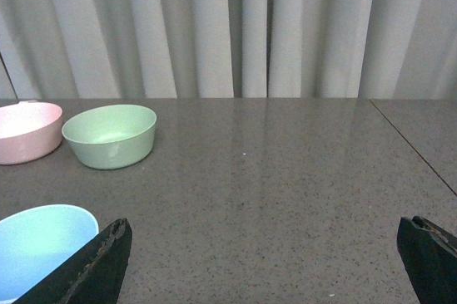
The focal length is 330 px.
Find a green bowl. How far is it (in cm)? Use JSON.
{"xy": [120, 144], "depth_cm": 38.3}
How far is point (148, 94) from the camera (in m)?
0.630
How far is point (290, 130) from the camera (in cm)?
50.3
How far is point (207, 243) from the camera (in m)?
0.301
